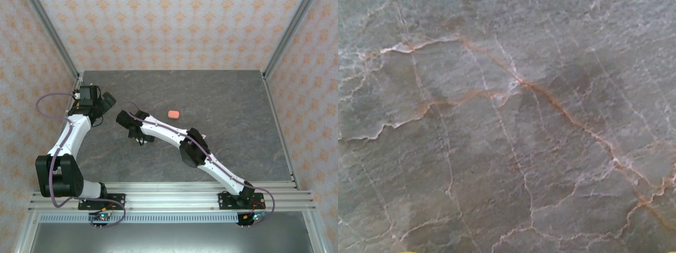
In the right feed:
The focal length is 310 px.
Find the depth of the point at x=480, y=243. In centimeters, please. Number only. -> 9.6
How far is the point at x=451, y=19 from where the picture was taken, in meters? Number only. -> 0.093
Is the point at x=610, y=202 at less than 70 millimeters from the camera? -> No
